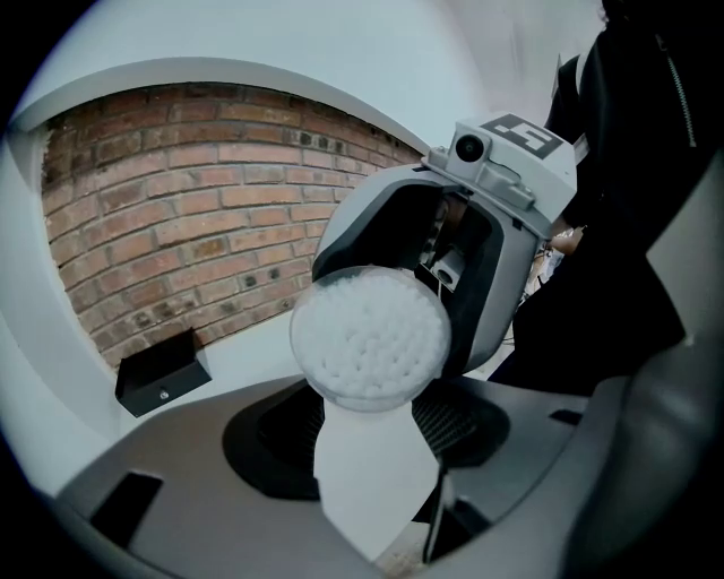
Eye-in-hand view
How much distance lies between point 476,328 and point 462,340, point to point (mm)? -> 8 mm
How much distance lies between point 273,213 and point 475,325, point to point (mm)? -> 532 mm
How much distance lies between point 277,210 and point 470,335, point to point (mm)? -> 535 mm
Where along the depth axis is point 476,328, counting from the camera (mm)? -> 65 mm
